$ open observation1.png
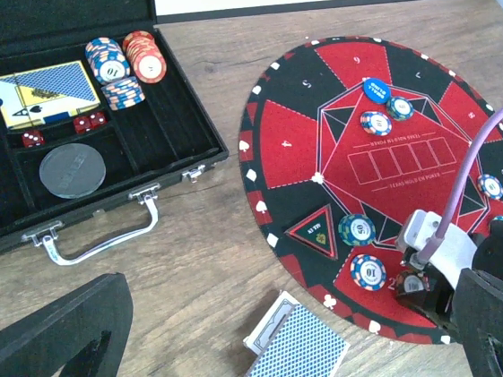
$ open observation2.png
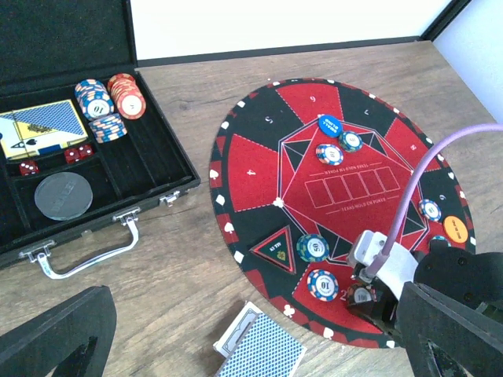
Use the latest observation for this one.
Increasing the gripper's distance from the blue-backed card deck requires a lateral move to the right.
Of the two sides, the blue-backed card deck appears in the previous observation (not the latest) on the left.
